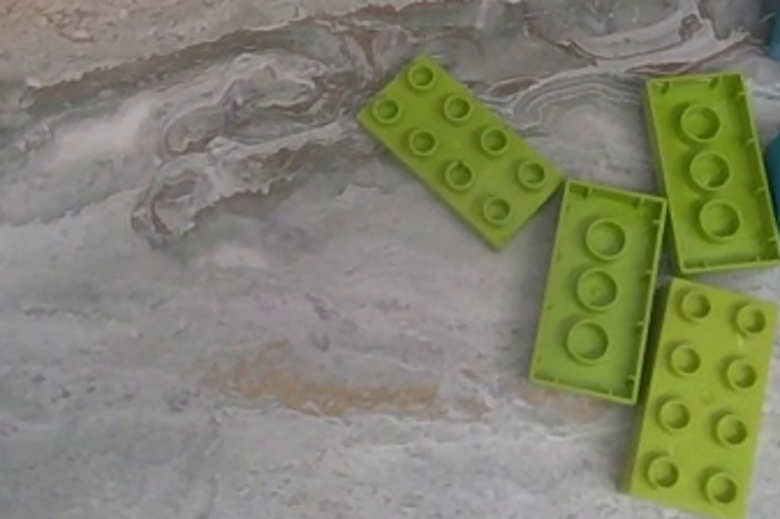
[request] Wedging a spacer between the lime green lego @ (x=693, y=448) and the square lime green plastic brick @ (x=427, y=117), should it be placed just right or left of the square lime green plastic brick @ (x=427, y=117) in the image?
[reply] Right.
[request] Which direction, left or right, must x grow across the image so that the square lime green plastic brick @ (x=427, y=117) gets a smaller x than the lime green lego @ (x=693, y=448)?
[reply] Right.
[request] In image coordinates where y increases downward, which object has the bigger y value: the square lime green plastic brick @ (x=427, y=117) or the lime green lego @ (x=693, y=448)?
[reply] The lime green lego.
